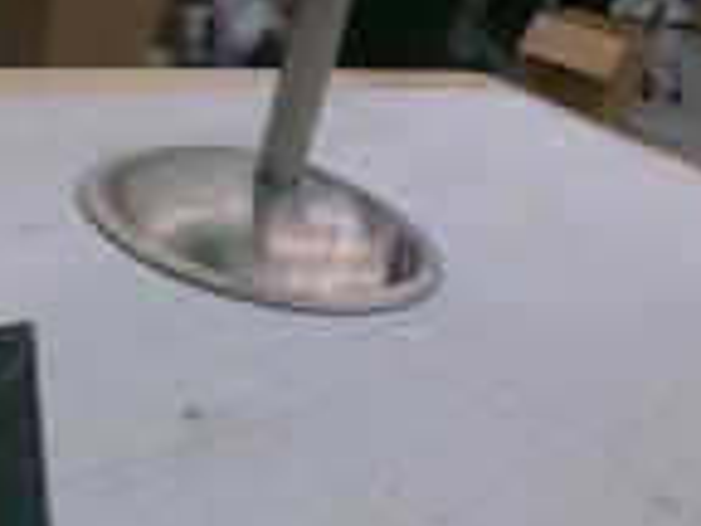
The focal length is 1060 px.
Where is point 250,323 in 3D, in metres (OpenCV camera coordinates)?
(-0.034, 0.021, 0.355)

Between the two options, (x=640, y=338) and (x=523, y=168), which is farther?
(x=523, y=168)

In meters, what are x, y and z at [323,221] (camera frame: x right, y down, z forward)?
(-0.011, -0.016, 0.432)

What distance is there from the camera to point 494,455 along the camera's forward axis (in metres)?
0.32

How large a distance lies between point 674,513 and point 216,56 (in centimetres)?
248.0

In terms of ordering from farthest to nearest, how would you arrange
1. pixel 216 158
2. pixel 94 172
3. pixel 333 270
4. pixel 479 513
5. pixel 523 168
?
1. pixel 523 168
2. pixel 216 158
3. pixel 94 172
4. pixel 333 270
5. pixel 479 513

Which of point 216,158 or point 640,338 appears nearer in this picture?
point 640,338

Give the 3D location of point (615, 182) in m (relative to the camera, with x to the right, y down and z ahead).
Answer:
(0.156, -0.047, 0.637)

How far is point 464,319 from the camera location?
404 millimetres

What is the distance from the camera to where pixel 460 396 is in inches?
13.67

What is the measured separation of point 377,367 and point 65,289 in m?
0.10

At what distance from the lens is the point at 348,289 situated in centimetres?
39.2

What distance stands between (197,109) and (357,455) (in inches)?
11.61

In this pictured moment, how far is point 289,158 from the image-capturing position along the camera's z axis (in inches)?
16.53

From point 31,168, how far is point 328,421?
186mm

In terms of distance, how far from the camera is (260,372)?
32.9cm

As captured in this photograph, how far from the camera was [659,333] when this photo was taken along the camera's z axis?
1.462 ft

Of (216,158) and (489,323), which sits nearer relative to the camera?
(489,323)

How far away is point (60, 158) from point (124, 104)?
90mm

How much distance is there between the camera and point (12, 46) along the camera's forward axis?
2341 millimetres

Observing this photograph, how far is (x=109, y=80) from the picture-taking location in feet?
1.83

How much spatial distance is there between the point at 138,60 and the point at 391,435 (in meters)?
2.24

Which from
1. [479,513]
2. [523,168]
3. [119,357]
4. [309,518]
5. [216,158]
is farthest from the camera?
[523,168]
